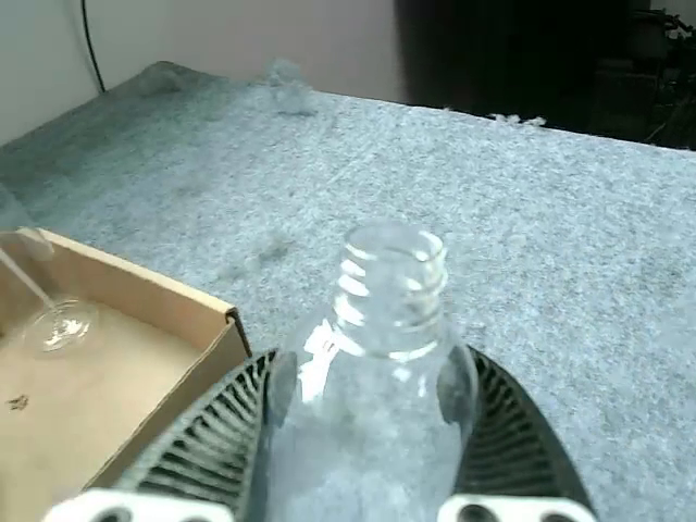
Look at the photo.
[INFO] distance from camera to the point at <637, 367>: 0.223 metres
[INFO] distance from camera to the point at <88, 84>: 0.505 metres
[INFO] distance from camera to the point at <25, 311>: 0.282 metres
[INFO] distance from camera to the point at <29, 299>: 0.279 metres
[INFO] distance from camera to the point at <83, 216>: 0.355 metres
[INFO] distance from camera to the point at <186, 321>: 0.240 metres
